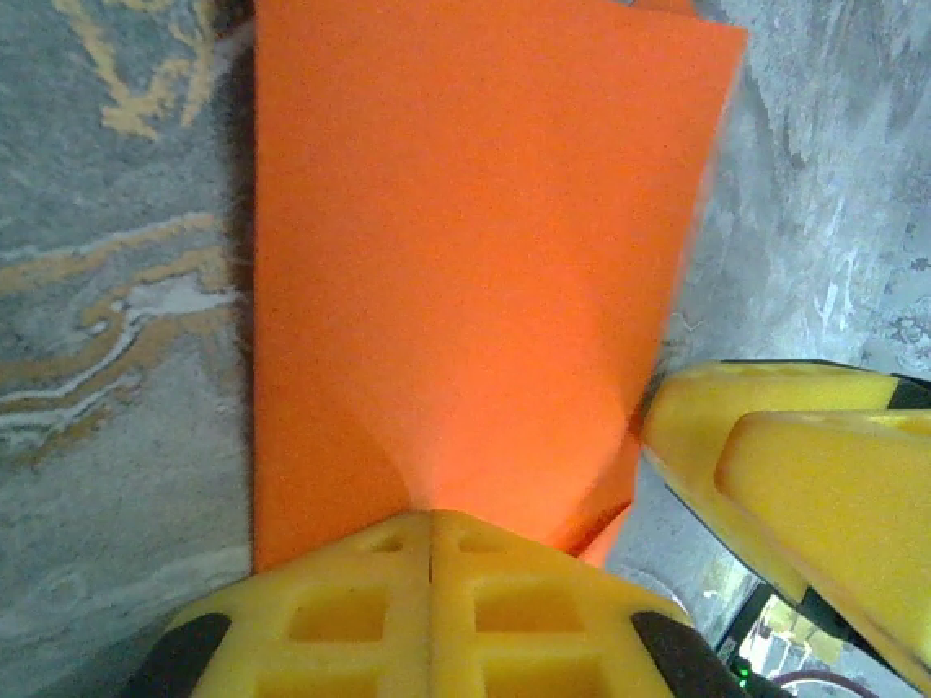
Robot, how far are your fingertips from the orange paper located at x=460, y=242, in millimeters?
46 millimeters

